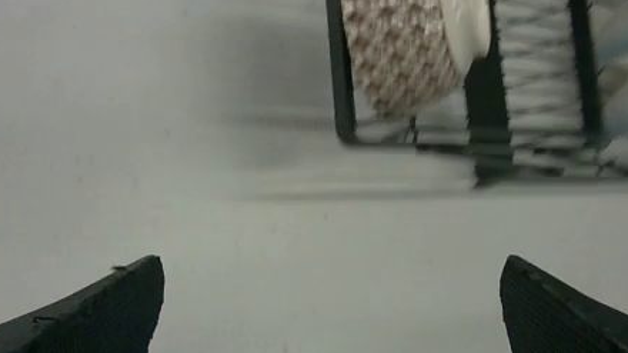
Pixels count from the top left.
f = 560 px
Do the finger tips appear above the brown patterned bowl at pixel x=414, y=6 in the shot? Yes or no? No.
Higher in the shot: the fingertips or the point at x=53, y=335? The fingertips.
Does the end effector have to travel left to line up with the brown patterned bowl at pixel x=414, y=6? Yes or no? no
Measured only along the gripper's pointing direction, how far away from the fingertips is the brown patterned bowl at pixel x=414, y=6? Approx. 18.6cm.
